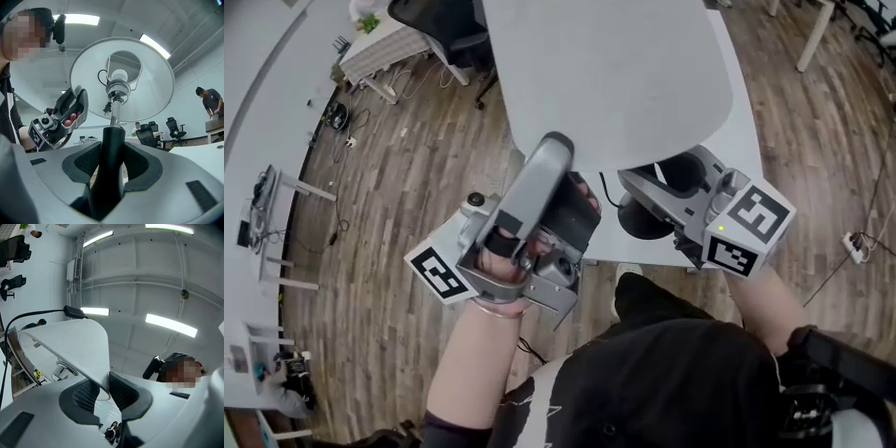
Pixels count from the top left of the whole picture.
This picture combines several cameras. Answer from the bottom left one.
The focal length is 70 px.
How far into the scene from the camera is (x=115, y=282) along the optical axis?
6.817 feet

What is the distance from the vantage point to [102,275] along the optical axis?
2.110 m

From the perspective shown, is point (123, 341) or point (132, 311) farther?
point (123, 341)

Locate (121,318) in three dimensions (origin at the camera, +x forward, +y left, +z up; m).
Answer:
(2.638, -0.379, 0.692)

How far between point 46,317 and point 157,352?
4659 mm

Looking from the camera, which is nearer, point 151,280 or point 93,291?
point 151,280

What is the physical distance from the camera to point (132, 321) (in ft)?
8.171

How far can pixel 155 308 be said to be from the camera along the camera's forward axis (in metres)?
1.983

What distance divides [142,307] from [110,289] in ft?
4.469

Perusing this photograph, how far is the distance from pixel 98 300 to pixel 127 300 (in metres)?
1.270

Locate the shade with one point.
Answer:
[84,343]

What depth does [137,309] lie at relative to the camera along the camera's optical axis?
2.252 meters

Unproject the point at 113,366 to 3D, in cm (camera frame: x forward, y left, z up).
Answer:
(369.3, -10.2, -172.9)

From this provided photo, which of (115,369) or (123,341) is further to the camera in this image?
(115,369)

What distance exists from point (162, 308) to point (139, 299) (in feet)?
2.617

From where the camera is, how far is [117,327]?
112.67 inches

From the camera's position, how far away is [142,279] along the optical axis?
174.1 centimetres

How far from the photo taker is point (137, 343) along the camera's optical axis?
2.674 m
